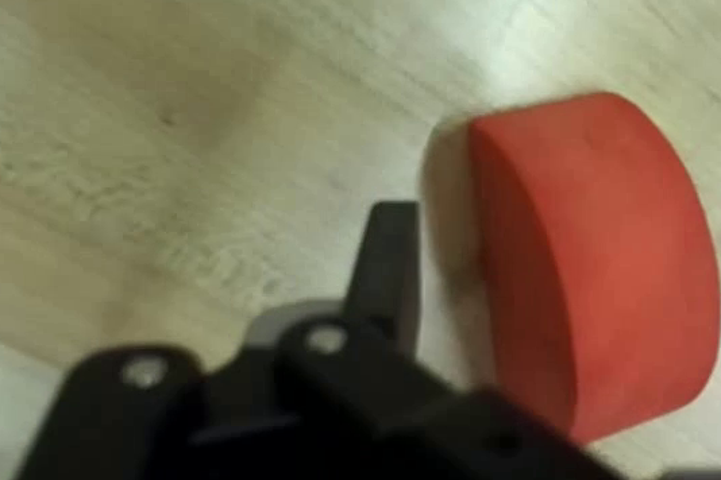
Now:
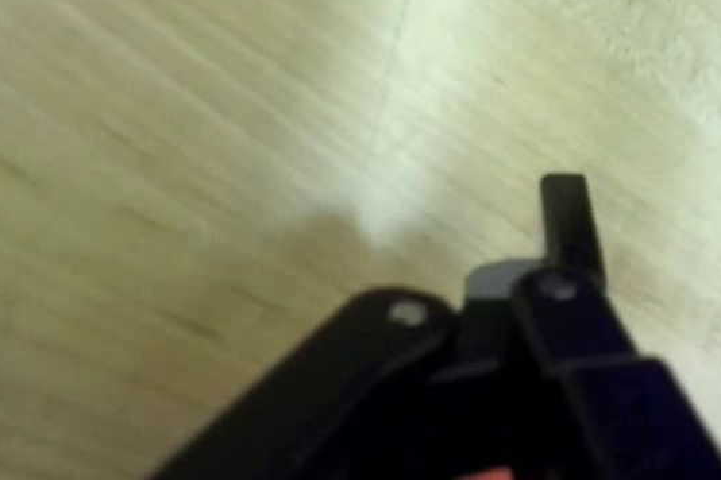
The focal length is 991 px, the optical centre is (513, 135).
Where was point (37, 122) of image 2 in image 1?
out of view
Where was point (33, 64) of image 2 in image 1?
out of view
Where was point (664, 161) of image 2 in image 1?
out of view
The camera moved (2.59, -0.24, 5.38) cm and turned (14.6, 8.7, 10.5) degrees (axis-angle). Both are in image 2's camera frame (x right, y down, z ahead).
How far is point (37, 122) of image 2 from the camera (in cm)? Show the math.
Same point in image 1: out of view, so can't triangulate
Depth by eye ≈ 16.1 cm
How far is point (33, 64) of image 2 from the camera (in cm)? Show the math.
Same point in image 1: out of view, so can't triangulate
Depth by eye ≈ 16.2 cm
